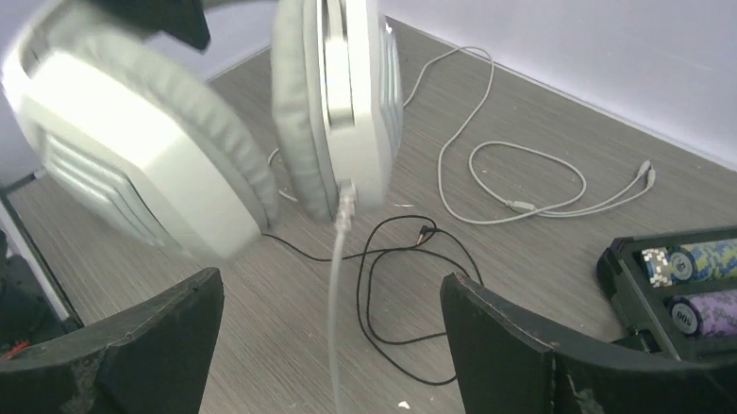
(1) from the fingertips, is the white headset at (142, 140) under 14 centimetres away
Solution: yes
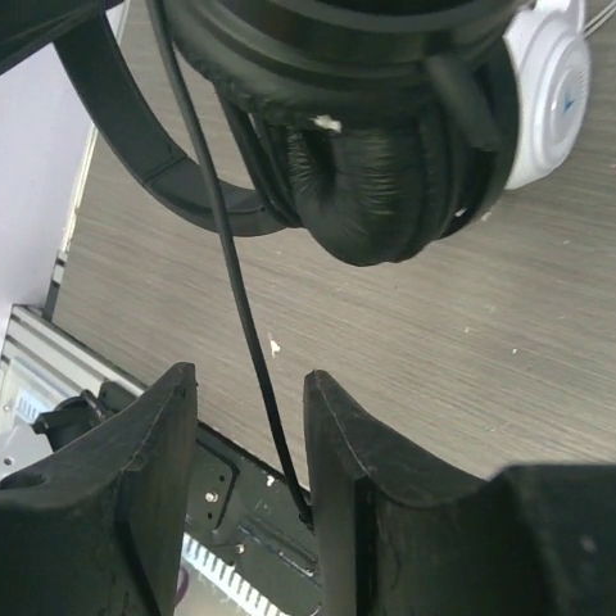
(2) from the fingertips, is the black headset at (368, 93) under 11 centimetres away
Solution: yes
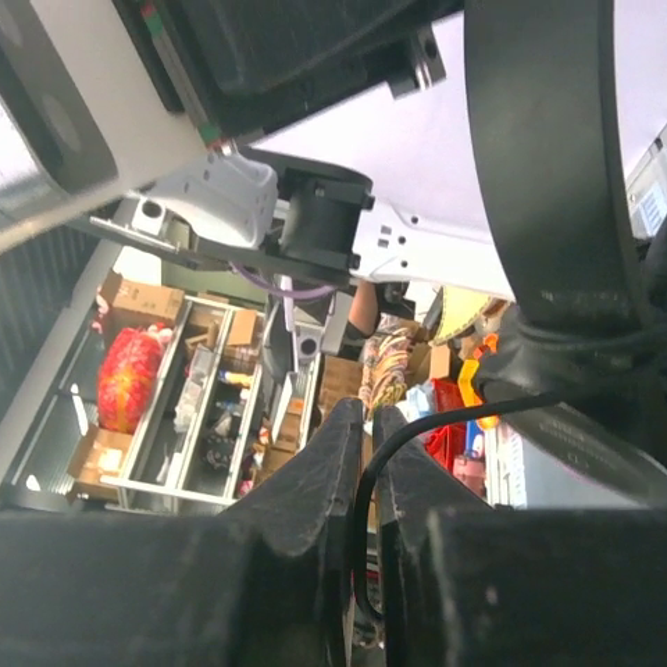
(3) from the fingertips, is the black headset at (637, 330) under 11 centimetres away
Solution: yes
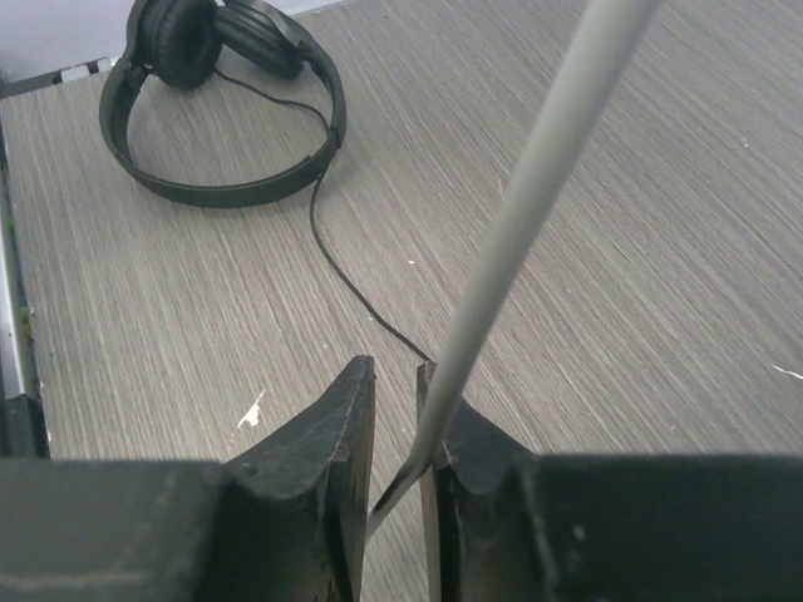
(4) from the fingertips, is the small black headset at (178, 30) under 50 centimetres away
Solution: yes
